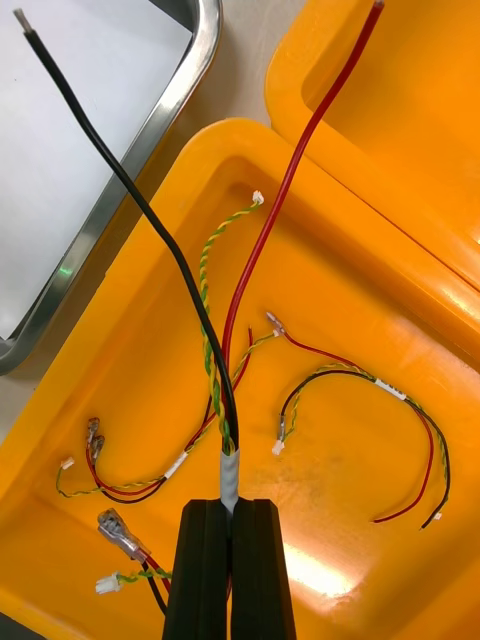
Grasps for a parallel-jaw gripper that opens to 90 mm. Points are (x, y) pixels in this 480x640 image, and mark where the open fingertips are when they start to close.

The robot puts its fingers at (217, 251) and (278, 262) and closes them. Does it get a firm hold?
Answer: No

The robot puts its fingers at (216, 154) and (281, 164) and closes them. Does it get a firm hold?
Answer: No

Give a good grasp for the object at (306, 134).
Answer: [[269, 139], [324, 168]]

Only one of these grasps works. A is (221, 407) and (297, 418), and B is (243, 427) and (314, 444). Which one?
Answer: B

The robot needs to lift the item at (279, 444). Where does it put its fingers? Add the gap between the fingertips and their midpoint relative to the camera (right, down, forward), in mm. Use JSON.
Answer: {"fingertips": [[245, 428], [313, 440]], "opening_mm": 47, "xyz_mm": [33, 78, 266]}

